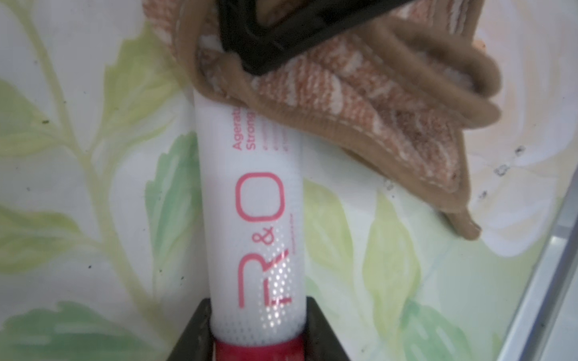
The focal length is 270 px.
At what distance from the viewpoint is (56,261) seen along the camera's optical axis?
83mm

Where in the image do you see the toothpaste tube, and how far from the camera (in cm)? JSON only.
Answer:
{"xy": [250, 213], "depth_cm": 8.0}

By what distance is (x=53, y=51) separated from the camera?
0.281 ft

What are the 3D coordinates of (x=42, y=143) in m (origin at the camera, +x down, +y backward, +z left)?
(-0.012, -0.084, 0.085)

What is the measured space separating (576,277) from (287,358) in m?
0.147

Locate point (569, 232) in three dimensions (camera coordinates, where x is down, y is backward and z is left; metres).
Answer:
(0.023, -0.143, -0.133)

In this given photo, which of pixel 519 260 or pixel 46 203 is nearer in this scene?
pixel 46 203

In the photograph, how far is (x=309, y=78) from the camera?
7.6 centimetres

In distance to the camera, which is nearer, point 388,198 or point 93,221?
point 93,221

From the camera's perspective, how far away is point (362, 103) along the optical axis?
80 mm

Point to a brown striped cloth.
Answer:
[362, 114]

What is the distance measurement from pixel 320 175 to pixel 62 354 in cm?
10.5

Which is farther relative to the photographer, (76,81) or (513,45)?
(513,45)

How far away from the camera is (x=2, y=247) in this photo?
79 millimetres

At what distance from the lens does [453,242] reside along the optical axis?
12.6 centimetres

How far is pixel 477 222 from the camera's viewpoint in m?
0.130

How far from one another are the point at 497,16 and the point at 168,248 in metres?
0.185

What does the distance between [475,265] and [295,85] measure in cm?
11.3

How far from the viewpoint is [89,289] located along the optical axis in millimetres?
85
